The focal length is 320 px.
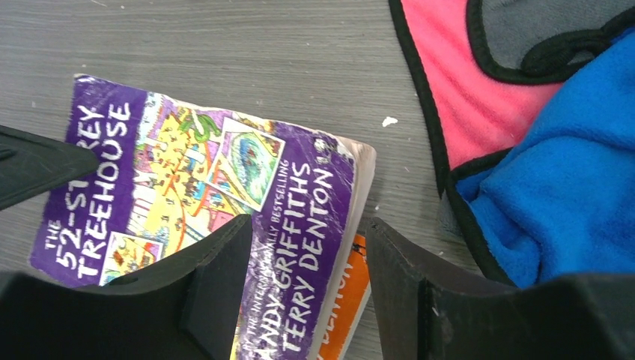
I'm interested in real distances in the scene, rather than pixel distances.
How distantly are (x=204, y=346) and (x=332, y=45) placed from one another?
0.237 metres

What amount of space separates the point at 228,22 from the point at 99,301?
0.993 ft

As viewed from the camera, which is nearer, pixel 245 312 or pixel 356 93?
pixel 245 312

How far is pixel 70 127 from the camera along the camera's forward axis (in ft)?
0.695

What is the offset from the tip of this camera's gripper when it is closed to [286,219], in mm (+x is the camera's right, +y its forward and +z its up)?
(-10, 5, 1)

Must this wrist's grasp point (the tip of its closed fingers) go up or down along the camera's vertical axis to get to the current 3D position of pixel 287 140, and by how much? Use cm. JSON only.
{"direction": "up", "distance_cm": 3.9}

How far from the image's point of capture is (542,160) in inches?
6.46

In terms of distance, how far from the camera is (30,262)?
211 millimetres

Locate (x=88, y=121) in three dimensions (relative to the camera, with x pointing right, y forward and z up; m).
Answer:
(-0.147, 0.209, 0.041)

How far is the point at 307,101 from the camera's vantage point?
10.03 inches

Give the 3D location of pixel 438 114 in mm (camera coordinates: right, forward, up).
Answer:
(86, 222, 48)

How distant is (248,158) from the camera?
0.167 metres

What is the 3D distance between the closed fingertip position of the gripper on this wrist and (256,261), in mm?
32

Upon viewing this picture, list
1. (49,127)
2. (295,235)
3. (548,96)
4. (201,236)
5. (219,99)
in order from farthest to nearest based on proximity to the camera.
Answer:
(49,127)
(219,99)
(548,96)
(201,236)
(295,235)

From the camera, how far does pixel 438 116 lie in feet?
0.725

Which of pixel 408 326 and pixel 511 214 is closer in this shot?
pixel 408 326

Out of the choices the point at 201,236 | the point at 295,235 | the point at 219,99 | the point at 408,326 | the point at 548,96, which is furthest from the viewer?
the point at 219,99

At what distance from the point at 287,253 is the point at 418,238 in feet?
0.325

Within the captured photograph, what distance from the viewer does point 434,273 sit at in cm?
8.2

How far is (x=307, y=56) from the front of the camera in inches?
10.40

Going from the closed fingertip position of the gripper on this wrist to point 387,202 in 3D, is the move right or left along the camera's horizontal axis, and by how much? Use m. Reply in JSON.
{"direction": "right", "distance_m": 0.054}

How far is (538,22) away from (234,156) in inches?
8.45

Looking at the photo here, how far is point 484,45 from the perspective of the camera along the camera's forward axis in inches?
8.65

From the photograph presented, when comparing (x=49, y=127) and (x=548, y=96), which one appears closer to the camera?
(x=548, y=96)

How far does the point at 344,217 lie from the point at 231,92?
17.7cm

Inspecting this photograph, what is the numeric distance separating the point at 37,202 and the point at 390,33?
354mm

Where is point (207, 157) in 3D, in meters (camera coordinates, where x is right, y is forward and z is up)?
(-0.058, 0.178, 0.014)
